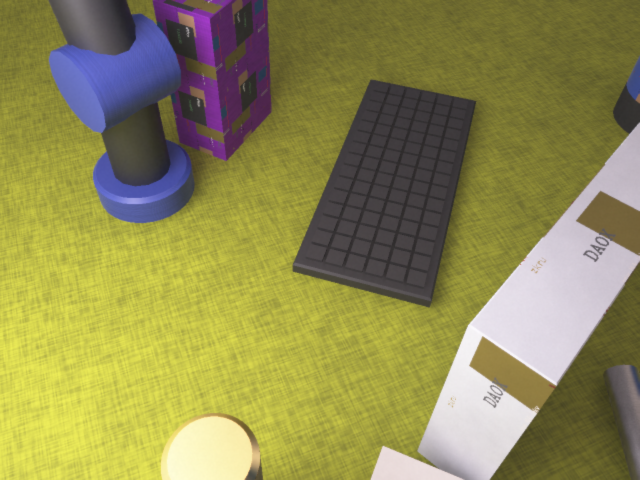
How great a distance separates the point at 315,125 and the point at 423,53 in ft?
0.684

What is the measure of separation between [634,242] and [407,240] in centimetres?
23.6

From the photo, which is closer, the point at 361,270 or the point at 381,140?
the point at 361,270

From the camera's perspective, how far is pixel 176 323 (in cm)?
53.4

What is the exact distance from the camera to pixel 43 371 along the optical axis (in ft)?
1.644

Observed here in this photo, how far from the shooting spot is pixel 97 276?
0.564 meters

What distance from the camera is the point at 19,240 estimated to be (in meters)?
0.588

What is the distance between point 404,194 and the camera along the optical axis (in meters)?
0.619

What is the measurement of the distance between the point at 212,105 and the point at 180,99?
1.61 inches

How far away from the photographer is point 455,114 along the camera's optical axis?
70.4 cm

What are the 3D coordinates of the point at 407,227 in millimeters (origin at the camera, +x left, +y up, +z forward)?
(-84, 12, 591)

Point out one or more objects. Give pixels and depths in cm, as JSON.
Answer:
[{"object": "keyboard", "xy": [390, 194], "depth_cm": 61.9}]

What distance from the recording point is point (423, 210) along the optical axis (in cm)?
61.0

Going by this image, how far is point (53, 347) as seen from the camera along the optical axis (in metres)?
0.515

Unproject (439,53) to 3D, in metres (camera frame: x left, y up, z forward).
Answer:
(-0.158, 0.247, 0.812)

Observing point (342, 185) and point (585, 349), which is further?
point (342, 185)

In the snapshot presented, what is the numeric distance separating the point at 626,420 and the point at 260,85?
475 millimetres

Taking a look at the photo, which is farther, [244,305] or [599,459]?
[244,305]
